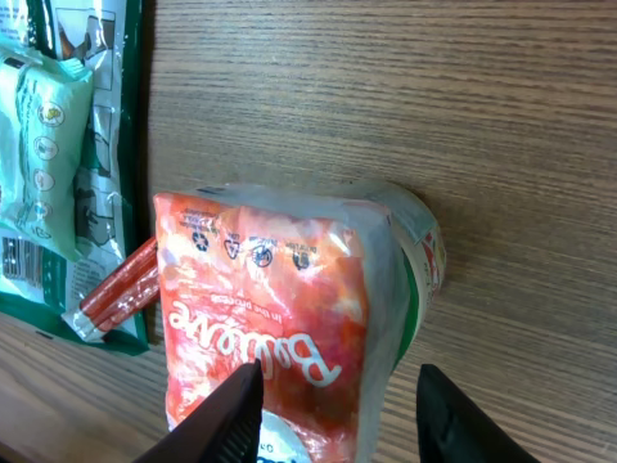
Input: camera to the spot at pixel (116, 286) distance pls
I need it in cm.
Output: 25.4 cm
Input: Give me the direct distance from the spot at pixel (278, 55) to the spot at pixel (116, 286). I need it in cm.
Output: 16.2 cm
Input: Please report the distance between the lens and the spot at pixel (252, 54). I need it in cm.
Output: 20.3 cm
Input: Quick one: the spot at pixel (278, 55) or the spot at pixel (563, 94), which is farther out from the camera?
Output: the spot at pixel (278, 55)
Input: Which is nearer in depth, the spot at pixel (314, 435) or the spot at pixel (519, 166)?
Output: the spot at pixel (314, 435)
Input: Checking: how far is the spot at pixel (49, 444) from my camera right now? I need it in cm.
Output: 37.7 cm
